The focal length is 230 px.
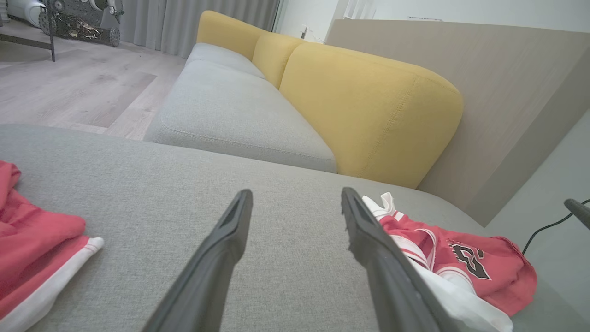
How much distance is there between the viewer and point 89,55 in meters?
1.874

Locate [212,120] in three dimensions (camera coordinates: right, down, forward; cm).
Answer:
(-22.2, -15.1, 60.5)

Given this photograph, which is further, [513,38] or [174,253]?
[513,38]

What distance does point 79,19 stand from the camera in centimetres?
210.9

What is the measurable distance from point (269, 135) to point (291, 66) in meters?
0.942

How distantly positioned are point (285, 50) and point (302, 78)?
48.8 centimetres

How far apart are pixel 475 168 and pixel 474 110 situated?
0.194m

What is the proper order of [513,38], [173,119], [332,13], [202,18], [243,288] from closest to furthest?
[243,288]
[173,119]
[513,38]
[332,13]
[202,18]

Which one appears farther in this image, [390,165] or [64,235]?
[390,165]

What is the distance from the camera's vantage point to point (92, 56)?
1874mm

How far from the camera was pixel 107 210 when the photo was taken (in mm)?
232

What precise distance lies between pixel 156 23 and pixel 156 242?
3.679 metres

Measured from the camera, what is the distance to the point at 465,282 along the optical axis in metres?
0.224

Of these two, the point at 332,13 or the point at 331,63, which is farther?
the point at 332,13

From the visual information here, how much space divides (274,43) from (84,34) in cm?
205.8

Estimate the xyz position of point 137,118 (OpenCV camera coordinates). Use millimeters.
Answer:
(-853, -310, 1194)

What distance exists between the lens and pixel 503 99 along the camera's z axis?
0.652 metres

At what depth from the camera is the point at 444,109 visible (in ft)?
2.185

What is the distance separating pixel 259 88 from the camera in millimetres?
1104

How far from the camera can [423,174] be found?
808mm

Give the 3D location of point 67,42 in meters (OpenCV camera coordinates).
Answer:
(-2.143, -1.255, 1.973)

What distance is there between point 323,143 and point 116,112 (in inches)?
45.22

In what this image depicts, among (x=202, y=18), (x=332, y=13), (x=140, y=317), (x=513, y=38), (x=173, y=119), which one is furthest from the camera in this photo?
(x=202, y=18)
